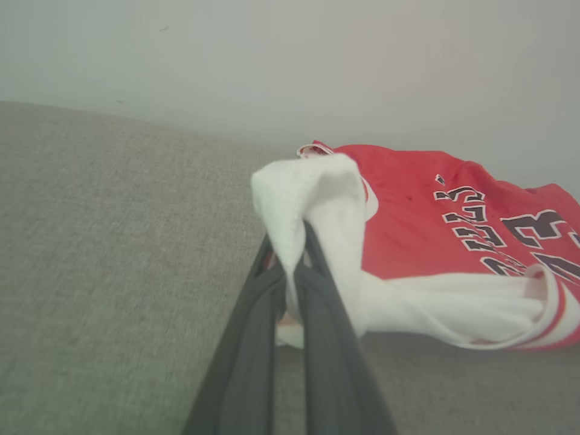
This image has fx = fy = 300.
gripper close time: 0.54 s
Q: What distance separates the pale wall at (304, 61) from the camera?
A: 39.7 cm
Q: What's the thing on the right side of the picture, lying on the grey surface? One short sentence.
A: It's a red and white garment with dark lettering on it.
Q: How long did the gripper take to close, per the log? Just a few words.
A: 0.54 s
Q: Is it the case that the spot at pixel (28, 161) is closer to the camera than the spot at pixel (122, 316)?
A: no
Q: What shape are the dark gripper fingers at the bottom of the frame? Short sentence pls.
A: They are long and narrow, tapering toward the tips.
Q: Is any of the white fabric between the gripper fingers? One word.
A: Yes
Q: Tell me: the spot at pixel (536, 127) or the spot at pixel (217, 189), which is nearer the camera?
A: the spot at pixel (217, 189)
